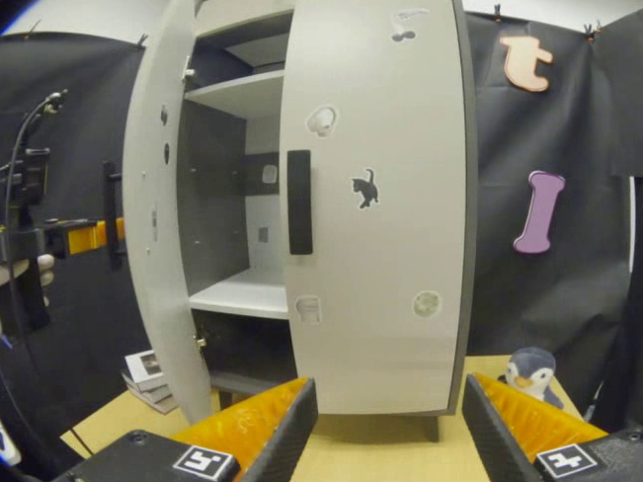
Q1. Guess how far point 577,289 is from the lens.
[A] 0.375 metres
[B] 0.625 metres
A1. B

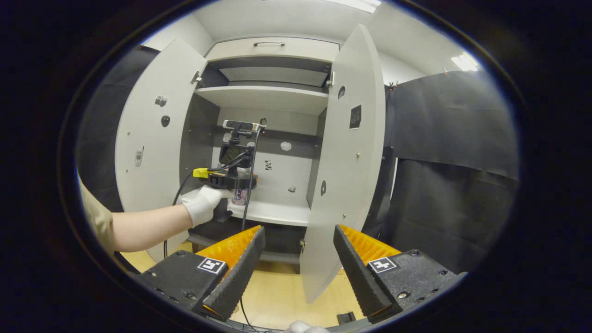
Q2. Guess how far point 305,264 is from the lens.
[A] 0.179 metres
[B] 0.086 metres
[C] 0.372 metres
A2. C

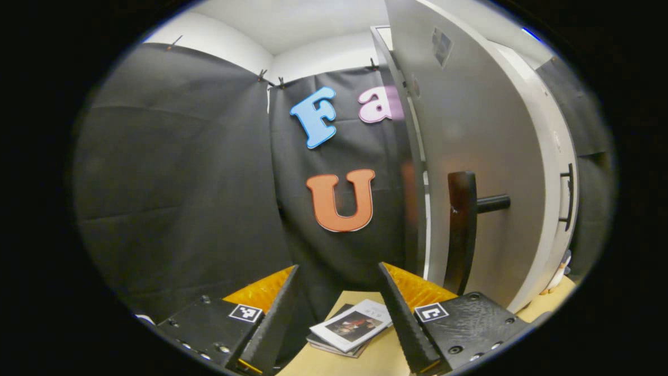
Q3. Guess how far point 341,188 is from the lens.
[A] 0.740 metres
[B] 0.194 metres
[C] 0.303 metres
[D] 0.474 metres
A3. A

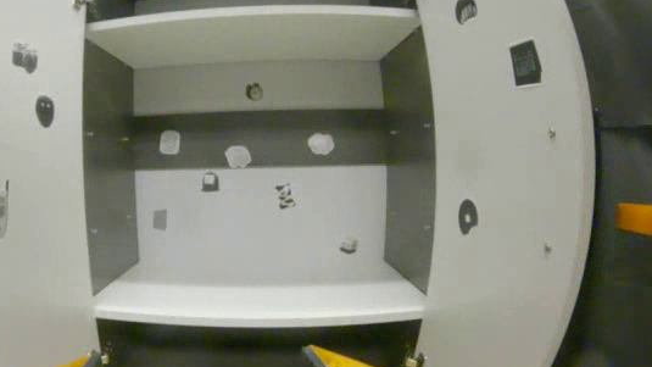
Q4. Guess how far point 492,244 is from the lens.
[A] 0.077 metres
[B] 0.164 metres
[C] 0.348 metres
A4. C

